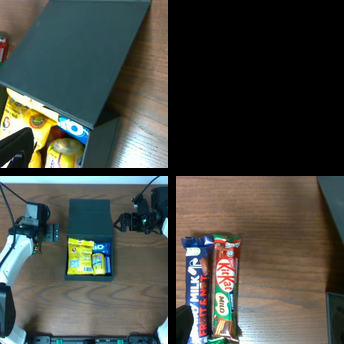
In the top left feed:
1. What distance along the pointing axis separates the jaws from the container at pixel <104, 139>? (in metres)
0.075 metres
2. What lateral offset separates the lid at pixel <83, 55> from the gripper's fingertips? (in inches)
1.2 inches to the left
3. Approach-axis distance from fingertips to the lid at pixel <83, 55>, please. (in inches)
4.9 inches
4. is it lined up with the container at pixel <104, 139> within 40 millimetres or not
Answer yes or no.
no
